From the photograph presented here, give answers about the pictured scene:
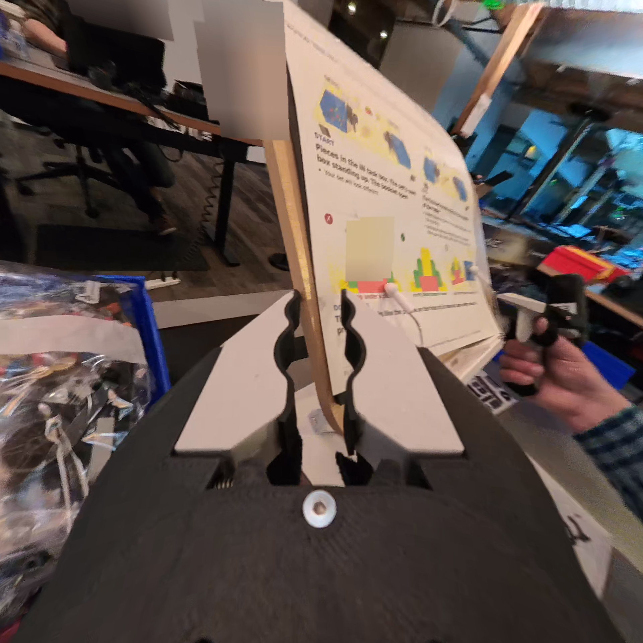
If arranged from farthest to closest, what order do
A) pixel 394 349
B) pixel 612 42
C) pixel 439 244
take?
pixel 612 42, pixel 439 244, pixel 394 349

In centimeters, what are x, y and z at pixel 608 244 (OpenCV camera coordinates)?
(316.3, -84.3, 297.1)

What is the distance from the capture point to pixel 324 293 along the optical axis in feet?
0.51

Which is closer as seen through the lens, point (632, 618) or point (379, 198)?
point (379, 198)

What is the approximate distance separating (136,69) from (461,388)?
1.63 meters

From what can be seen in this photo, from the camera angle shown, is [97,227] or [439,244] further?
[97,227]

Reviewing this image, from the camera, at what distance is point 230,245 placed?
82.90 inches

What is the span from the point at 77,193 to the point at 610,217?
24.026ft

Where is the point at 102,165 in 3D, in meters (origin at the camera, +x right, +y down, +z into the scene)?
(-1.751, -1.249, 2.161)

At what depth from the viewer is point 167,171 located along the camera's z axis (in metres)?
1.81

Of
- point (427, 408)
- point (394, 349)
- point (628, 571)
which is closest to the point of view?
point (427, 408)

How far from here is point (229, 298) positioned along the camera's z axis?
498 mm

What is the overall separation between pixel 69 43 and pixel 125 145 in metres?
0.68

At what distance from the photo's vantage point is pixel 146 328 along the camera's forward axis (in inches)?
11.07

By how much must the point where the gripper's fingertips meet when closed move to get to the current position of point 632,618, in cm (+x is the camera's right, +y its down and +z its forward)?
(34.4, 34.4, 14.7)

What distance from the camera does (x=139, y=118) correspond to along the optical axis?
113.2cm

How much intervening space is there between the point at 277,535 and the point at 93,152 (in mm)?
2523

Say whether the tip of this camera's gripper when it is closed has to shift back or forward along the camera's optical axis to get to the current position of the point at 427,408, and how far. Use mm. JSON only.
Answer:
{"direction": "back", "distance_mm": 79}

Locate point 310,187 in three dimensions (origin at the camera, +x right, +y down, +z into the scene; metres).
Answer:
(-0.006, -0.077, 0.155)

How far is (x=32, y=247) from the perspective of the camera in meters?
1.39

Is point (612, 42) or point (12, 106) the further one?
point (612, 42)

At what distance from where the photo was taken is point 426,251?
0.24 meters

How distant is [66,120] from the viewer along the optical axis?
0.99 meters

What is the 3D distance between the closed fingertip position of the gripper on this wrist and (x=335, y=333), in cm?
2.4

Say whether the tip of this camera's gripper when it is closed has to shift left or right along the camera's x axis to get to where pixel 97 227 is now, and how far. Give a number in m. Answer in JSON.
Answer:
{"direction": "left", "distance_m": 1.412}

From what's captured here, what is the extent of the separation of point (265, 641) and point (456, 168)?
37.8cm

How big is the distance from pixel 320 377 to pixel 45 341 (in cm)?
18.2
